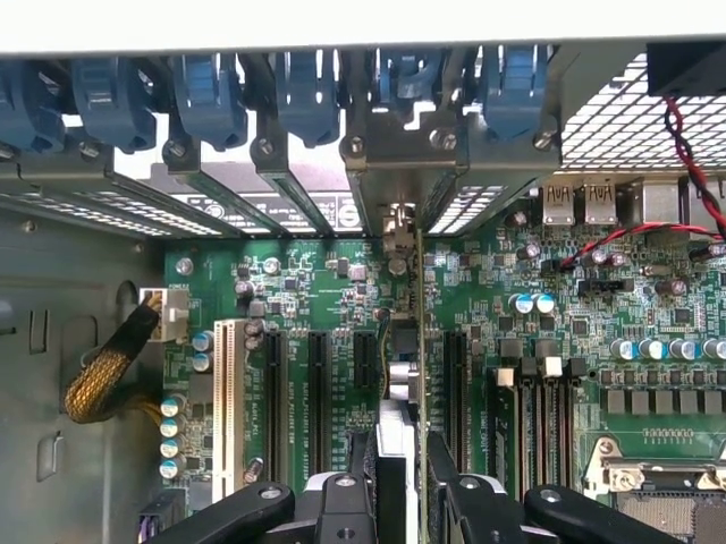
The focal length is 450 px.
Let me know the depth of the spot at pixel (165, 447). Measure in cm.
About 20.0 cm
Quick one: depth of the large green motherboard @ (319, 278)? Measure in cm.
About 21.0 cm
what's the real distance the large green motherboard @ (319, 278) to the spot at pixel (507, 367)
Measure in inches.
About 3.7 in
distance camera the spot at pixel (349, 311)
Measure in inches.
About 8.2 in
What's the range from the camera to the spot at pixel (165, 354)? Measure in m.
About 0.210 m
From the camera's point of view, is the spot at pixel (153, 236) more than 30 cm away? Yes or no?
No
